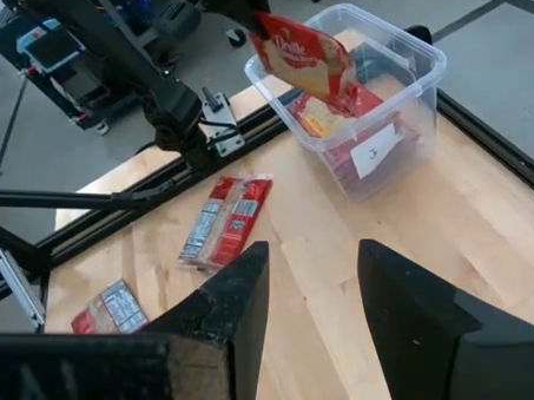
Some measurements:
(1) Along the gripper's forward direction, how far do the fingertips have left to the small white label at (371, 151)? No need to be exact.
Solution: 0.35 metres.
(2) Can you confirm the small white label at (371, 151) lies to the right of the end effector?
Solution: Yes.
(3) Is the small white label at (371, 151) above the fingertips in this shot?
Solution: Yes.
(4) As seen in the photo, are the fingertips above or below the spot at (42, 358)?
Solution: Above.
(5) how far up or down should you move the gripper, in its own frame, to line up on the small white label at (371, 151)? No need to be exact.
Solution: Down: 0.06 metres.
